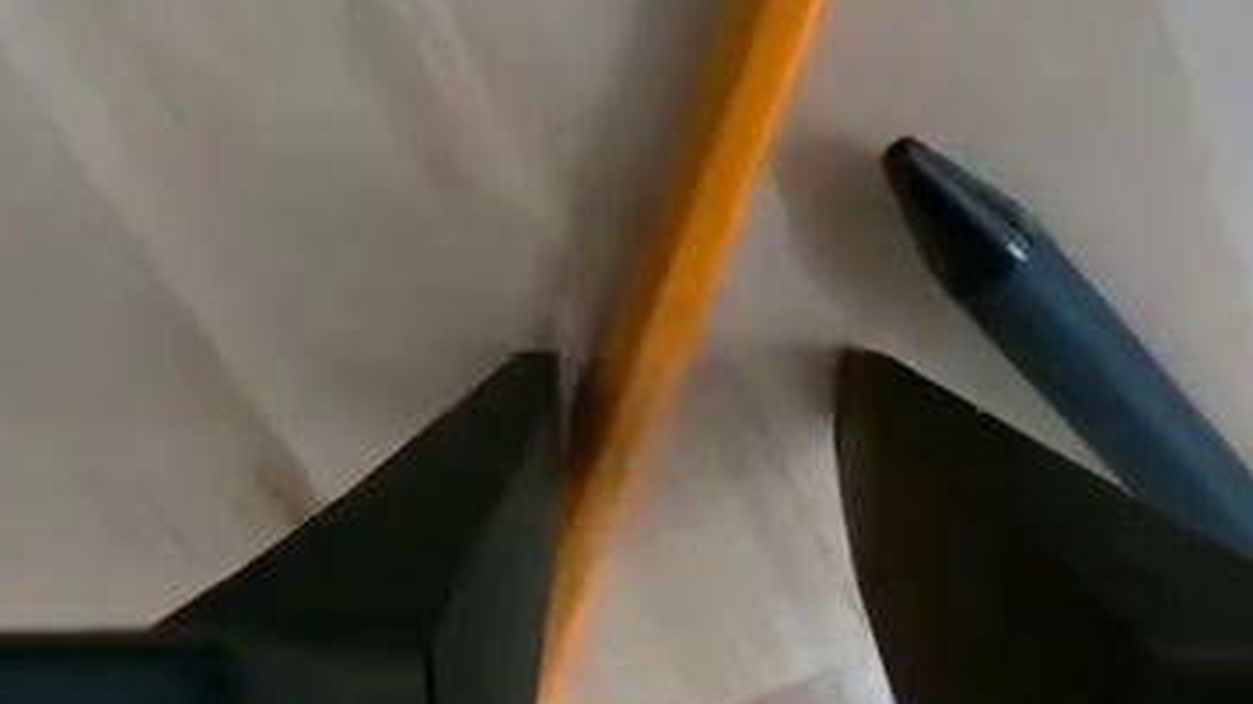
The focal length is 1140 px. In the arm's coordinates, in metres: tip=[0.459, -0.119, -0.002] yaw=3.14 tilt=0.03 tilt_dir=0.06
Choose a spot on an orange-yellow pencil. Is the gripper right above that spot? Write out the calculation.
Orange-yellow pencil: pixel (768, 29)
Where the gripper would land: (710, 399)
Error right in the image ≈ 0.003 m
Error up in the image ≈ 0.037 m
Image right, in the arm's axes = (cos(yaw), sin(yaw)) = (cos(3.14), sin(3.14)) = (-1.000, 0.002)
Image up, in the arm's axes = (-sin(yaw), cos(yaw)) = (-0.002, -1.000)
Move = error right × image right + error up × image up = 0.003 × (-1.000, 0.002) + 0.037 × (-0.002, -1.000) = (-0.003, -0.037) m
New position = tip + move = (0.459, -0.119) + (-0.003, -0.037) = (0.456, -0.156) m
Distance to move = √((-0.003)² + (-0.037)²) = 0.037 m
Lined up (within 0.02 m)? 0.037 ≥ 0.02, so no
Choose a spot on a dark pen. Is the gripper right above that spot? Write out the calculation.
Dark pen: pixel (1058, 348)
Where the gripper would land: (710, 399)
Error right in the image ≈ 0.029 m
Error up in the image ≈ 0.010 m
Image right, in the arm's axes = (cos(yaw), sin(yaw)) = (cos(3.14), sin(3.14)) = (-1.000, 0.002)
Image up, in the arm's axes = (-sin(yaw), cos(yaw)) = (-0.002, -1.000)
Move = error right × image right + error up × image up = 0.029 × (-1.000, 0.002) + 0.010 × (-0.002, -1.000) = (-0.029, -0.010) m
New position = tip + move = (0.459, -0.119) + (-0.029, -0.010) = (0.430, -0.129) m
Distance to move = √((-0.029)² + (-0.010)²) = 0.031 m
Lined up (within 0.02 m)? 0.031 ≥ 0.02, so no
